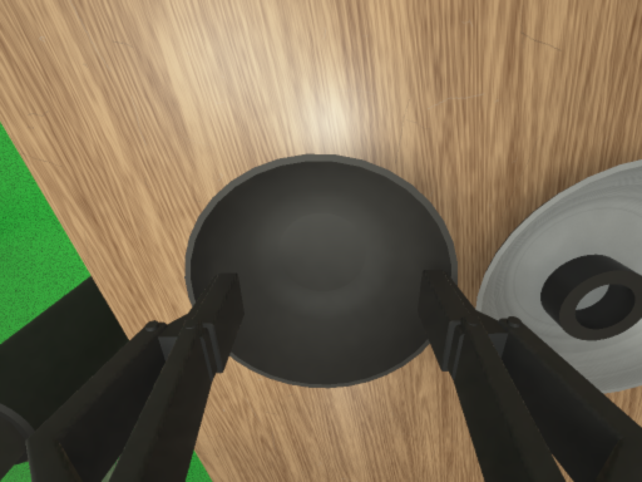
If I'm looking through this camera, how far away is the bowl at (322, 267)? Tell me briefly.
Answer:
About 20.3 cm.
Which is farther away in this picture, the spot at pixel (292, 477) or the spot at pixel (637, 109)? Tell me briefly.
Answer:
The spot at pixel (292, 477) is the farther one.
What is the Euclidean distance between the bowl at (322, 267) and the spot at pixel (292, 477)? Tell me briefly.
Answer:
Roughly 23.2 cm.
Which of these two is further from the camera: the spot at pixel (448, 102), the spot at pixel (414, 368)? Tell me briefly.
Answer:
I'd go with the spot at pixel (414, 368).
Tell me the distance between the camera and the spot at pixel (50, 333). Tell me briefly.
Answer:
30.7 cm, roughly.
